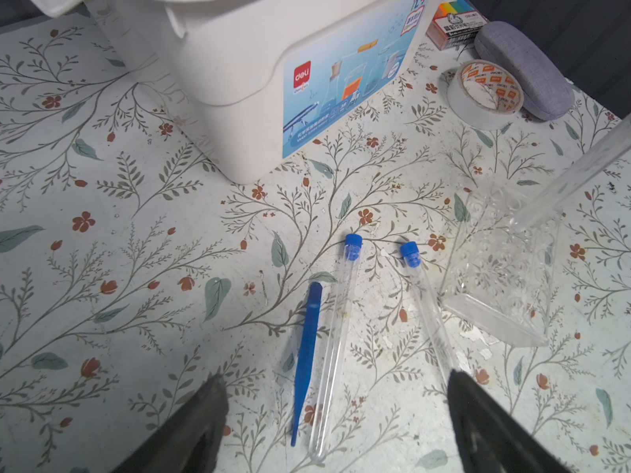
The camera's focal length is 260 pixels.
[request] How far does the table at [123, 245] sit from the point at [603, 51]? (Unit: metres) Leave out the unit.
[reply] 0.681
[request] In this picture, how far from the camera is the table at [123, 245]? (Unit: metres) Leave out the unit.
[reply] 0.233
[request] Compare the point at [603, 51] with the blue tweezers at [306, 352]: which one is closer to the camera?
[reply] blue tweezers at [306, 352]
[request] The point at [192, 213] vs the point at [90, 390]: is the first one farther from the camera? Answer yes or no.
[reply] yes
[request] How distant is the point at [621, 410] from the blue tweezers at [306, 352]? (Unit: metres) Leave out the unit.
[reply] 0.282
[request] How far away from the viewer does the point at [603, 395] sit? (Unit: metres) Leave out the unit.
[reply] 0.213
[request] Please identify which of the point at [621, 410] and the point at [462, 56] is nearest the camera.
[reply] point at [621, 410]
